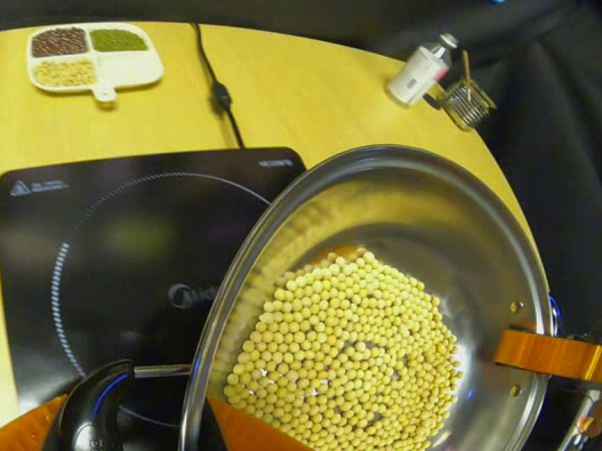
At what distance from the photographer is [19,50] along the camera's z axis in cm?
30.2

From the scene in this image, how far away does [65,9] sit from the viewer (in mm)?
342

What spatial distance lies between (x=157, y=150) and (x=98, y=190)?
11.3 centimetres

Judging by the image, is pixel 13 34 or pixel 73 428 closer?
pixel 73 428

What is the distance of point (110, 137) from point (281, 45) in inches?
14.58

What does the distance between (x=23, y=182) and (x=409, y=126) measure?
1.979ft

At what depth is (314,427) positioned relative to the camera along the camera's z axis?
0.181m

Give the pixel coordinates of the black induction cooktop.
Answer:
(112, 255)

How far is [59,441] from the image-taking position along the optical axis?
3.24 inches

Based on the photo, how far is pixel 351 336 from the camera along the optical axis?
21.6 centimetres

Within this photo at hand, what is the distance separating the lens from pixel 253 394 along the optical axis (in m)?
0.175

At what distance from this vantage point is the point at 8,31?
0.309 metres

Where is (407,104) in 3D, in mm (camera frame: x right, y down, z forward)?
(217, -241, 625)

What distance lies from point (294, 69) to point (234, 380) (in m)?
0.493

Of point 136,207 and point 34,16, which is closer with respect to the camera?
point 136,207

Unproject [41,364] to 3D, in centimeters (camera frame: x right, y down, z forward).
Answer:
(-14.4, 9.6, 15.9)

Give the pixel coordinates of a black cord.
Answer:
(218,89)

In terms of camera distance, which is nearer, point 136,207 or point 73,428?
point 73,428

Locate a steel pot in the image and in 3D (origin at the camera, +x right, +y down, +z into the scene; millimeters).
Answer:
[433, 209], at (90, -13, 230)

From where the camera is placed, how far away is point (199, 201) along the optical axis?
26.5 cm
